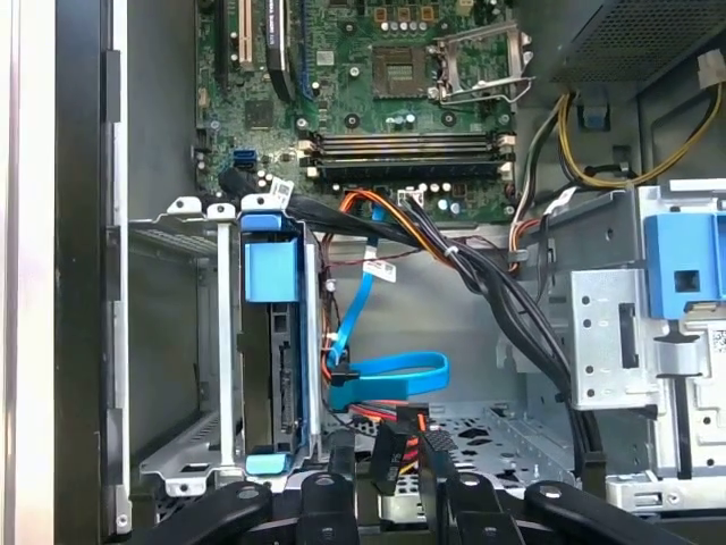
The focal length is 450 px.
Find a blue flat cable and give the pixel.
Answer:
(391, 369)

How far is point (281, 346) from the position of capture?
0.662 ft

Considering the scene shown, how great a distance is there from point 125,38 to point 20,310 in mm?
264

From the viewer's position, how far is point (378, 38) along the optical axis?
0.350m

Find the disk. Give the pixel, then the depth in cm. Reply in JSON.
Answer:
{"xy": [272, 361], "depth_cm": 20.2}

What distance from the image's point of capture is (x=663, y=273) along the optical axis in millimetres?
188

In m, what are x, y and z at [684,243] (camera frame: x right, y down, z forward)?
(0.138, -0.015, 0.189)

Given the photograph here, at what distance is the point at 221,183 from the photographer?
313mm

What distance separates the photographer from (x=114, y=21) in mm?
192

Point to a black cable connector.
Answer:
[391, 444]

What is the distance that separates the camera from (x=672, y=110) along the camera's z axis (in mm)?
325

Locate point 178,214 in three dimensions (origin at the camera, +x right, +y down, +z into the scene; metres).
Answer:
(-0.082, -0.029, 0.202)

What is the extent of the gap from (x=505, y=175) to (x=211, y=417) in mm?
276

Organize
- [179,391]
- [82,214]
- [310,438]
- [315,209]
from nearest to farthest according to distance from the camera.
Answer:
[82,214] → [310,438] → [315,209] → [179,391]

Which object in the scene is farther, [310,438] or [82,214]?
[310,438]

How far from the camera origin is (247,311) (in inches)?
7.94

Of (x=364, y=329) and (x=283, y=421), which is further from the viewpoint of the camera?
(x=364, y=329)

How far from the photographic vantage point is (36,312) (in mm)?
352

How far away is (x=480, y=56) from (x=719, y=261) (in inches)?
9.46

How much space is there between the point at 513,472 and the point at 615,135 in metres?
0.282
